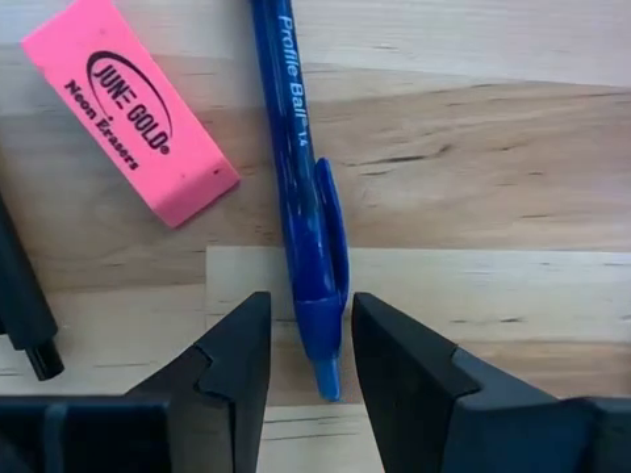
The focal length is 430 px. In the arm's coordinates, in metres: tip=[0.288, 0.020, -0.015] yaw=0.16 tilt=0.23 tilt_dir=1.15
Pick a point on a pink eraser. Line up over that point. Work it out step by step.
Pink eraser: pixel (87, 53)
Spot straight below the gripper: (318, 314)
Gap right in the picture ~ -0.052 m
Gap up in the picture ~ 0.062 m
Picture right, in the arm's axes = (cos(yaw), sin(yaw)) = (cos(0.16), sin(0.16)) = (0.987, 0.159)
Picture up, in the arm's axes = (-sin(yaw), cos(yaw)) = (-0.159, 0.987)
Move = gap right * picture right + gap up * picture up = -0.052 * (0.987, 0.159) + 0.062 * (-0.159, 0.987) = (-0.061, 0.053) m
Target = tip + move = (0.288, 0.020) + (-0.061, 0.053) = (0.227, 0.073) m
Distance to move = sqrt((-0.061)**2 + 0.053**2) = 0.081 m
Lined up before moving (within 0.02 m)? 0.081 >= 0.02, so no
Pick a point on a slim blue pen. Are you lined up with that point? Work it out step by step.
Slim blue pen: pixel (309, 205)
Spot straight below the gripper: (318, 314)
Gap right in the picture ~ -0.004 m
Gap up in the picture ~ 0.029 m
Picture right, in the arm's axes = (cos(yaw), sin(yaw)) = (cos(0.16), sin(0.16)) = (0.987, 0.159)
Picture up, in the arm's axes = (-sin(yaw), cos(yaw)) = (-0.159, 0.987)
Move = gap right * picture right + gap up * picture up = -0.004 * (0.987, 0.159) + 0.029 * (-0.159, 0.987) = (-0.009, 0.028) m
Target = tip + move = (0.288, 0.020) + (-0.009, 0.028) = (0.279, 0.048) m
Distance to move = sqrt((-0.009)**2 + 0.028**2) = 0.029 m
Lined up (within 0.02 m)? 0.029 >= 0.02, so no
